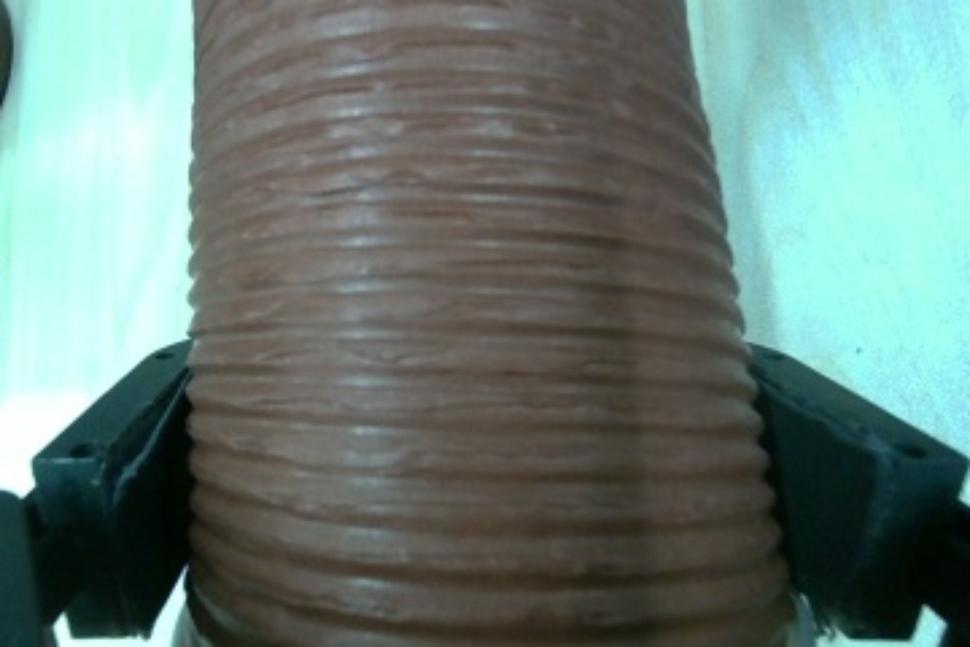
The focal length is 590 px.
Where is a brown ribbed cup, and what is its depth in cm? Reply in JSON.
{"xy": [478, 462], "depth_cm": 5.1}
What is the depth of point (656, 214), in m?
0.062
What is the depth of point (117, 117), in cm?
20.9
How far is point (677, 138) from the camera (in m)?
0.068
